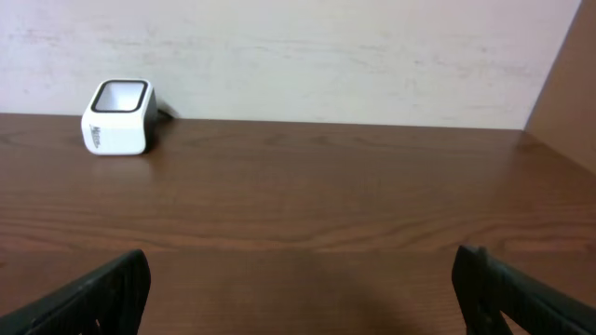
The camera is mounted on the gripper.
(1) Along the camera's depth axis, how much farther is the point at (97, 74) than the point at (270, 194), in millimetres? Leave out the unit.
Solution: 148
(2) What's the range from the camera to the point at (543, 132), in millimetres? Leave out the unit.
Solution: 604
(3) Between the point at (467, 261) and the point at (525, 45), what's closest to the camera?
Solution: point at (467, 261)
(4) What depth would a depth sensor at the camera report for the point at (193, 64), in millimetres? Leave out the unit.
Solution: 552
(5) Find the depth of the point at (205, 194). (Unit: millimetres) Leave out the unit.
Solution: 396
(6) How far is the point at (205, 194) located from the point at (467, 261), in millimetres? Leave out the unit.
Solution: 352
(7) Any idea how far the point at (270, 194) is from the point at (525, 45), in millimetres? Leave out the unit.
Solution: 557
